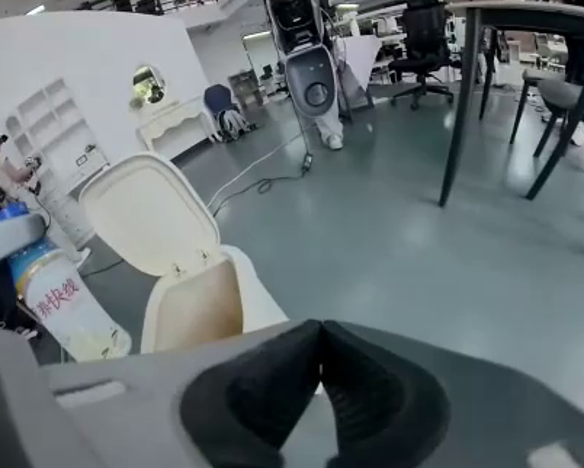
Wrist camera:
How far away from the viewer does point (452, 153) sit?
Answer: 61.1 cm
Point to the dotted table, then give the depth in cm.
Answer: not visible
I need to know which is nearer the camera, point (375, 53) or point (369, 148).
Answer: point (369, 148)
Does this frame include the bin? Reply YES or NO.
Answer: YES
